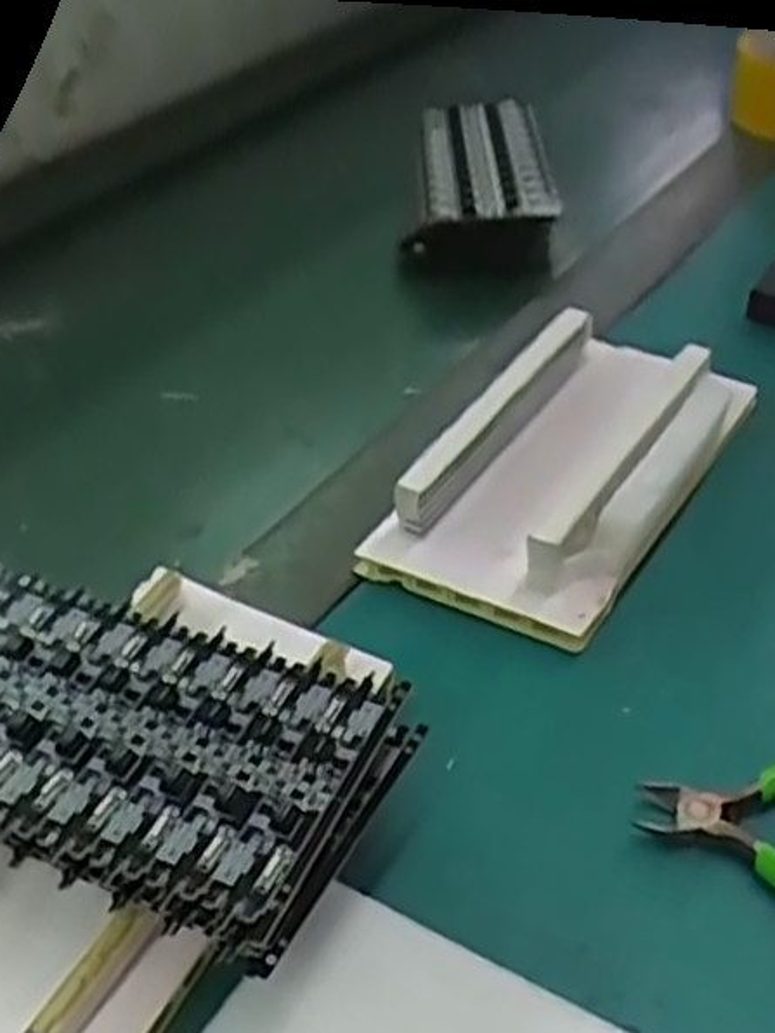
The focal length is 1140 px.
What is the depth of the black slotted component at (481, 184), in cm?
65.5
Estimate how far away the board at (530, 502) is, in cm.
44.5
